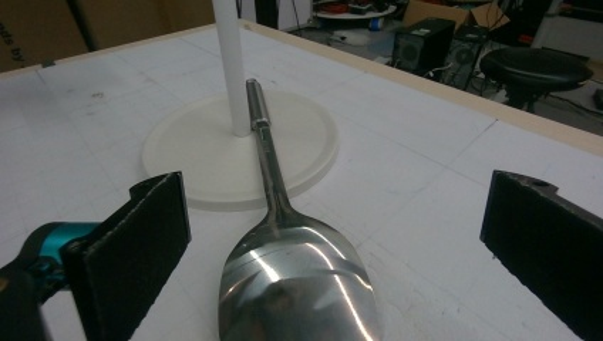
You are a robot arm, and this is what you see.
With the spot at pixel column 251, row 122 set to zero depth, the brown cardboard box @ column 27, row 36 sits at 106 cm.
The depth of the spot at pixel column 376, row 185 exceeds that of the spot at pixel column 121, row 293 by 23 cm.
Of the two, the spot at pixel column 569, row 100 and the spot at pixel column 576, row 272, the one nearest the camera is the spot at pixel column 576, row 272.
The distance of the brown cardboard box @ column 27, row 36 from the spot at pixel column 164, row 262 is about 189 cm.
